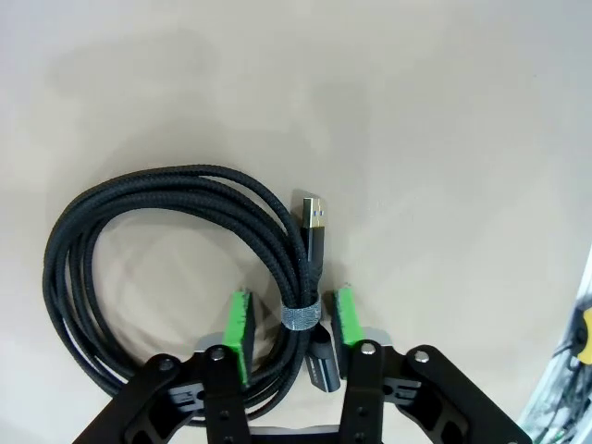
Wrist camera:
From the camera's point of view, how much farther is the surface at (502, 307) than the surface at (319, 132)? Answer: Around 3.3 cm deeper.
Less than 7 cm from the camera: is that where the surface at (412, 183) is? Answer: no
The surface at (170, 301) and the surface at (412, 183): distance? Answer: Straight line: 12.7 cm.
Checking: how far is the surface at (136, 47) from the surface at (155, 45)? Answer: Roughly 0.9 cm.
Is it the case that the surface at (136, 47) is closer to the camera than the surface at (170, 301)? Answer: yes
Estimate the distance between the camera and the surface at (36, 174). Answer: Depth: 13.0 cm.
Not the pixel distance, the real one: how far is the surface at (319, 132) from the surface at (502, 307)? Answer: It's about 14.8 cm.
